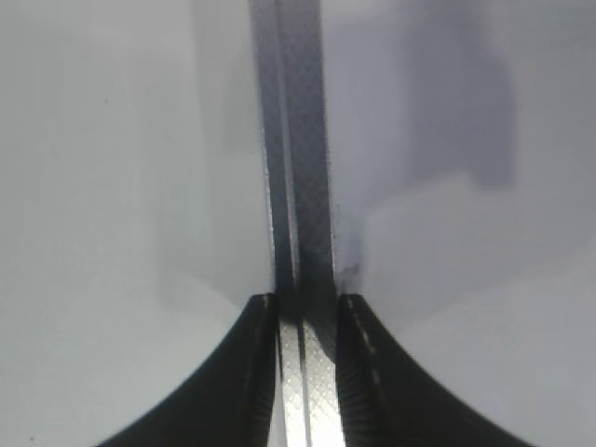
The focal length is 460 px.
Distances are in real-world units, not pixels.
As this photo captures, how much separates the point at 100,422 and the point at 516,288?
0.120m

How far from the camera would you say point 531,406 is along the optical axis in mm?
129

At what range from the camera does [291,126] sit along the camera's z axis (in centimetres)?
11.6

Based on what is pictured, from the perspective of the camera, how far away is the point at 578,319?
0.125 m

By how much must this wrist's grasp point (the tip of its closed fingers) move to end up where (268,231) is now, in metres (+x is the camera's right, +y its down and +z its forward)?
(-0.010, -0.026, 0.001)

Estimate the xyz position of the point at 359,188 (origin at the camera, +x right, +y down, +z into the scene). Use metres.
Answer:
(0.016, -0.005, 0.119)

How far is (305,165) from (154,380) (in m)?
0.072

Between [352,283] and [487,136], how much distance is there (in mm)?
52

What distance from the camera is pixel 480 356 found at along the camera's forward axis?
0.127 metres

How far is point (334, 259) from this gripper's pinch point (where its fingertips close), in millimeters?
20

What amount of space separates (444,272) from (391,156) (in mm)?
34

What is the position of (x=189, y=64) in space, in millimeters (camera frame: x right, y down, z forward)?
(-27, -36, 114)

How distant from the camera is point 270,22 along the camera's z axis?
11.1 centimetres

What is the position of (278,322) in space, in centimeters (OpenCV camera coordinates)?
(-0.5, 3.0, 12.0)

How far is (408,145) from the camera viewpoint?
0.385ft

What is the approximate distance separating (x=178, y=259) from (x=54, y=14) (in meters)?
0.067

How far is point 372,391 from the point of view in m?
0.075

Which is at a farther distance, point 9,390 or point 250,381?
point 9,390

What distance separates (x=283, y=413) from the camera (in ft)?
0.422

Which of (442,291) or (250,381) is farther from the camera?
(442,291)

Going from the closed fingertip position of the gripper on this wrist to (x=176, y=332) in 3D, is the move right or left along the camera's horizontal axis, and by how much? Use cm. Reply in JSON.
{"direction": "left", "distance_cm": 3.5}

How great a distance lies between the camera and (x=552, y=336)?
0.412 feet

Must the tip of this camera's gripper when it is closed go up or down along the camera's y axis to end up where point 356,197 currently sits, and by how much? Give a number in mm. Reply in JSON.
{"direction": "up", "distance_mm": 34}

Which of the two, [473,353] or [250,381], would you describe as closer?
[250,381]

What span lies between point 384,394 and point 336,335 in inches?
1.75
